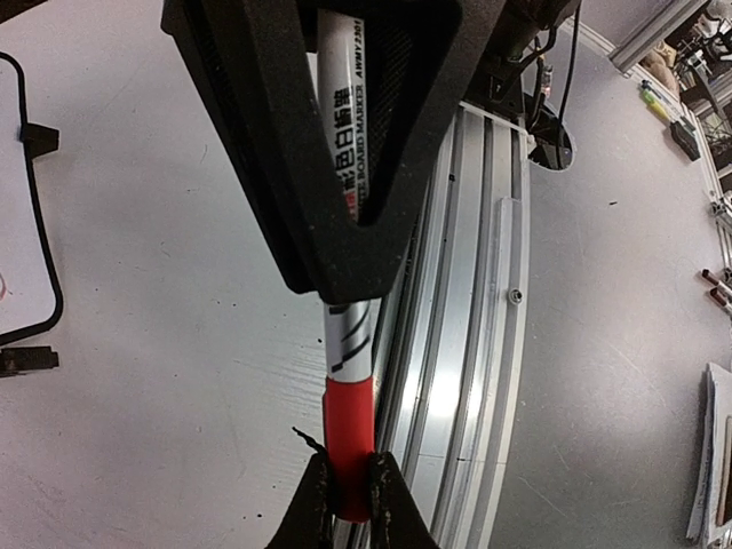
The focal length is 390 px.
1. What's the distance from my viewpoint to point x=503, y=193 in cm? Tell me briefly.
That's 30.5 centimetres.
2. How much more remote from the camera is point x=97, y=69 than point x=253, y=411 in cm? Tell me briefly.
The gap is 3.6 centimetres.
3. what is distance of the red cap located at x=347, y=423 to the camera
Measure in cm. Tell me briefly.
It's roughly 8.3 centimetres from the lens.
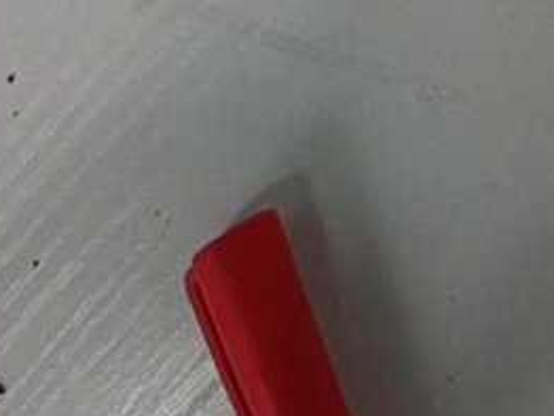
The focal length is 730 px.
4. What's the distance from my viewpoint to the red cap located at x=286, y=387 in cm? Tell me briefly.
That's 8.3 centimetres.
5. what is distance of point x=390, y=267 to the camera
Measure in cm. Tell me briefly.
It's roughly 9.0 centimetres from the lens.
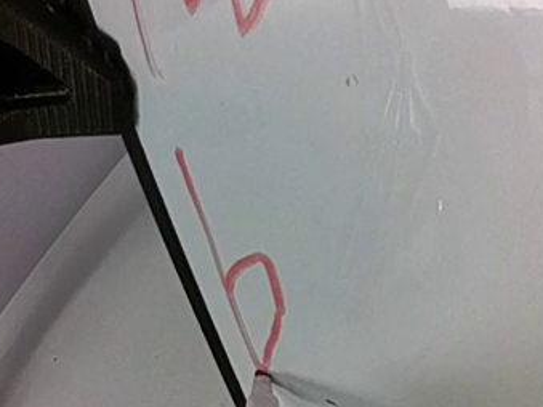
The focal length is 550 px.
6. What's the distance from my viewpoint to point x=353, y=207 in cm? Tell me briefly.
That's 9.5 centimetres.
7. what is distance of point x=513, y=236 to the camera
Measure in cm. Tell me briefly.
It's roughly 7.6 centimetres from the lens.
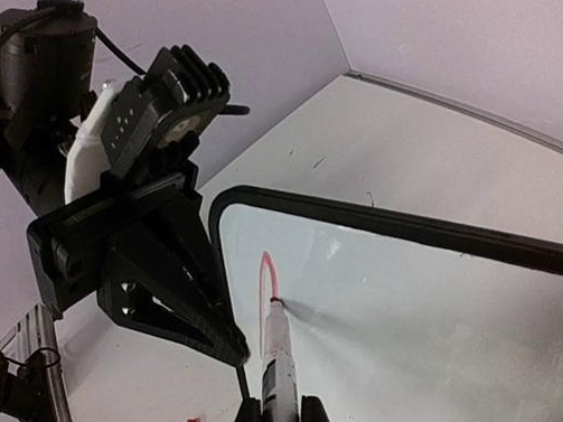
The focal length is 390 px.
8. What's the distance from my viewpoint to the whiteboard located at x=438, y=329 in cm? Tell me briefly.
That's 10.3 centimetres.
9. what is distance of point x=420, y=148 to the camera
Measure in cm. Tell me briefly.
It's roughly 50.1 centimetres from the lens.
